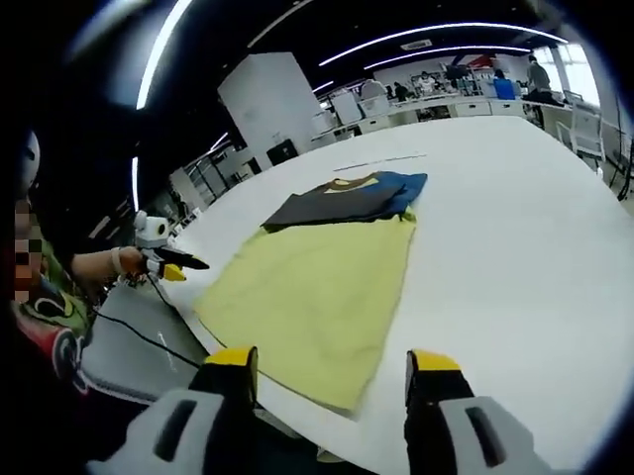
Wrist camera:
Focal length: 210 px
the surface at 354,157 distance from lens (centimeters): 67
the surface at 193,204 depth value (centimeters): 501
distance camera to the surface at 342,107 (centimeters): 208
